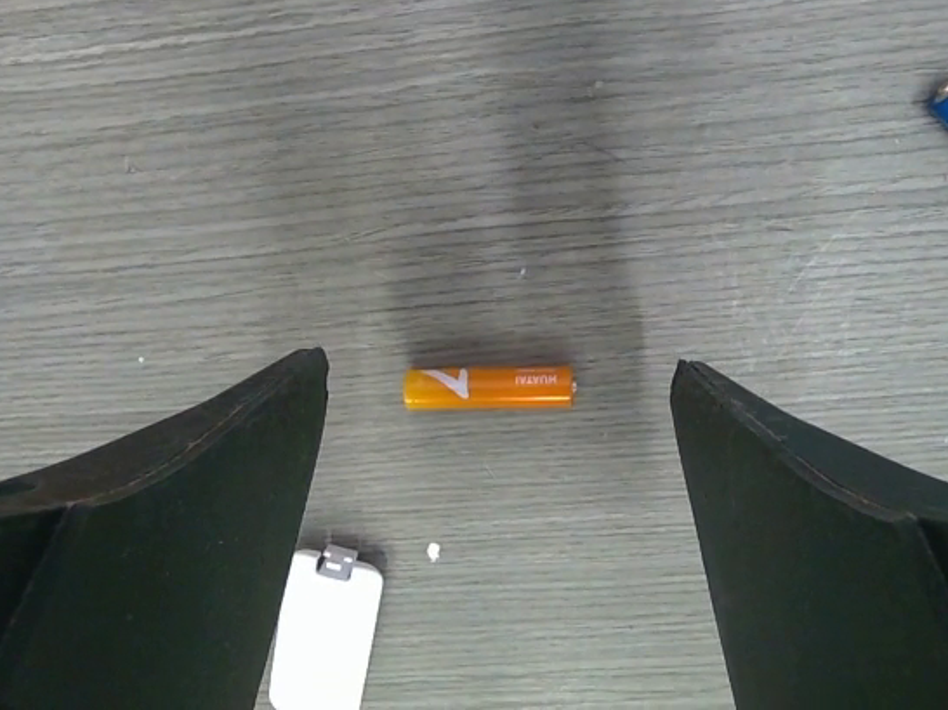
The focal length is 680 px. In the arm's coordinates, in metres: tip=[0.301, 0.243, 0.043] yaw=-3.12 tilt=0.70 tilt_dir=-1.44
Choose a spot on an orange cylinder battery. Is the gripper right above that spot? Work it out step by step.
Orange cylinder battery: at (547, 387)
Where the gripper would land: (508, 343)
Gap right in the image ≈ 0.011 m
Gap up in the image ≈ -0.009 m
Image right, in the arm's axes = (cos(yaw), sin(yaw)) = (cos(-3.12), sin(-3.12)) = (-1.000, -0.022)
Image up, in the arm's axes = (-sin(yaw), cos(yaw)) = (0.022, -1.000)
Move = gap right · image right + gap up · image up = 0.011 · (-1.000, -0.022) + (-0.009) · (0.022, -1.000) = (-0.011, 0.009) m
Goal = tip + move = (0.301, 0.243) + (-0.011, 0.009) = (0.290, 0.252) m
Distance to move = √((-0.011)² + 0.009²) = 0.014 m
Lined up (within 0.02 m)? 0.014 < 0.02, so yes
